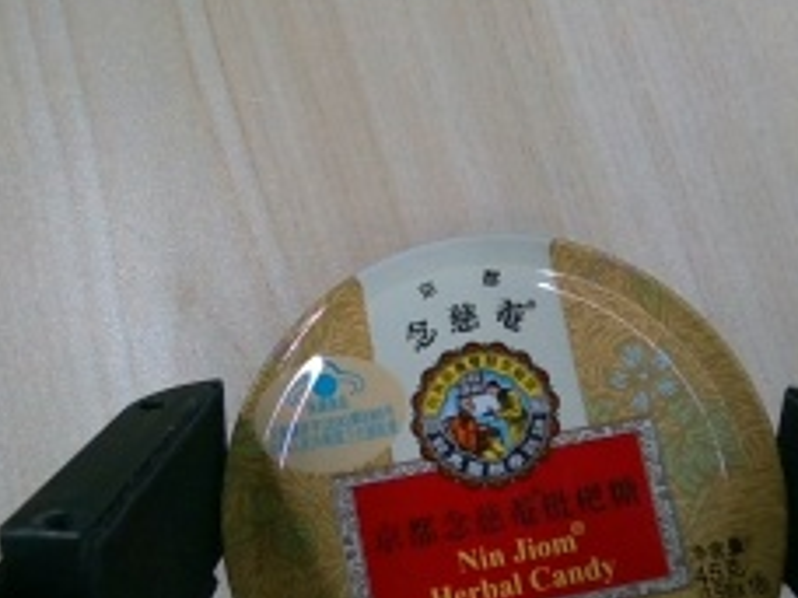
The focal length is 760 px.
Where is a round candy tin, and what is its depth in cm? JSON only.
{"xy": [502, 505], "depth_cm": 8.0}
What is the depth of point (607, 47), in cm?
12.9
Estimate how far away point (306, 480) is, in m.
0.080
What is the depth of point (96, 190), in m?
0.128
